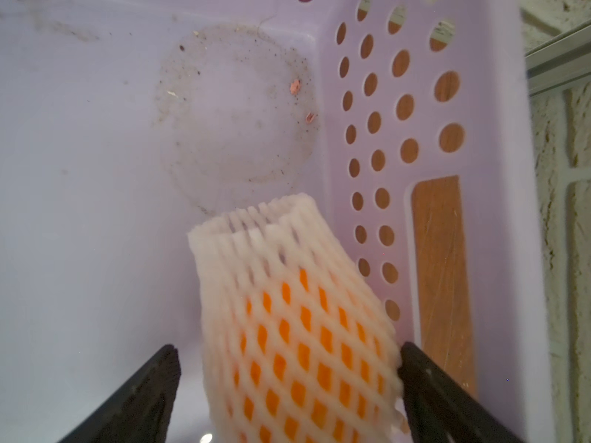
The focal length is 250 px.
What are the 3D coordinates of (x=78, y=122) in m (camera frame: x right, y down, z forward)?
(-0.086, -0.037, 0.095)

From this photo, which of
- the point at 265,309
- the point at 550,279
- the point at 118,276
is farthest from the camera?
the point at 550,279

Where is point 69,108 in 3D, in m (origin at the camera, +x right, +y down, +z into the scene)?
(-0.088, -0.041, 0.094)

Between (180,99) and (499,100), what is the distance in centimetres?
11.5

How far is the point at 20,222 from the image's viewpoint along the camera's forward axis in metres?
0.09

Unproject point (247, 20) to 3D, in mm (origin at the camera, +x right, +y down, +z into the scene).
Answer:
(-23, -89, 116)

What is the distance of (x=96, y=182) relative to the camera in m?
0.10

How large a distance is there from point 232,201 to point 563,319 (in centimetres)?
28.6

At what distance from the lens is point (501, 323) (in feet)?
0.23

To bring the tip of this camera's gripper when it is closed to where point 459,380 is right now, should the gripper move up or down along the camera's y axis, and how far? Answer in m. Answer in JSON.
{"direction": "down", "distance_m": 0.057}

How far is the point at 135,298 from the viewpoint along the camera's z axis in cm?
10.1

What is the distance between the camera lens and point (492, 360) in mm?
74

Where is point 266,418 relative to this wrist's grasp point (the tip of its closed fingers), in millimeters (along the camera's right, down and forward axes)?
(-6, 3, -25)

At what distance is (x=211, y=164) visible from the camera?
0.372 feet

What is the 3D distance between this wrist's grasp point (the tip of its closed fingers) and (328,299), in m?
0.03

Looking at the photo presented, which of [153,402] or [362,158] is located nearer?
[153,402]

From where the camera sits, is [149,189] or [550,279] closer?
[149,189]

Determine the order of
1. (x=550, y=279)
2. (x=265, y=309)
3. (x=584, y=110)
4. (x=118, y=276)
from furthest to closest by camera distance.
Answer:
(x=550, y=279)
(x=584, y=110)
(x=118, y=276)
(x=265, y=309)

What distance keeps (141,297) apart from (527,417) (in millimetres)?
132

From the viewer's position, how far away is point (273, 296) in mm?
77

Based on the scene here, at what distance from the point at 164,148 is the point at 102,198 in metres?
0.03

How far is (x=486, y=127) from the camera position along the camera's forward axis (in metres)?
0.07

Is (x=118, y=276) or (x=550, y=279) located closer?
(x=118, y=276)

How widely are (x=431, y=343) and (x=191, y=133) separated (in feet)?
0.60

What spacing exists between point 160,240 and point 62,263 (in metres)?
0.03

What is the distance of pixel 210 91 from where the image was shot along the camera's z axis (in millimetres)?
113

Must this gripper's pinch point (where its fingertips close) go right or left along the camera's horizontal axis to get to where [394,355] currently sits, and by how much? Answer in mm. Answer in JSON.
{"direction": "right", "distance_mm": 35}
